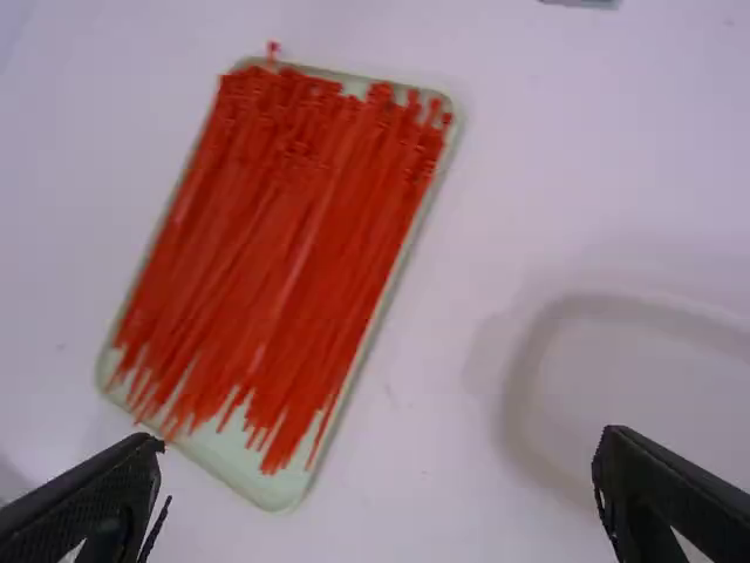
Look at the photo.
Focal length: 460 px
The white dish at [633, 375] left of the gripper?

No

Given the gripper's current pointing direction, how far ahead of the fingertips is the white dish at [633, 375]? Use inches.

Approximately 7.0 in

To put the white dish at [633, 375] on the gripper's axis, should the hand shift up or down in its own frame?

Down

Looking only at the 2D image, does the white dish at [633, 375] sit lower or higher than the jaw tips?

Higher

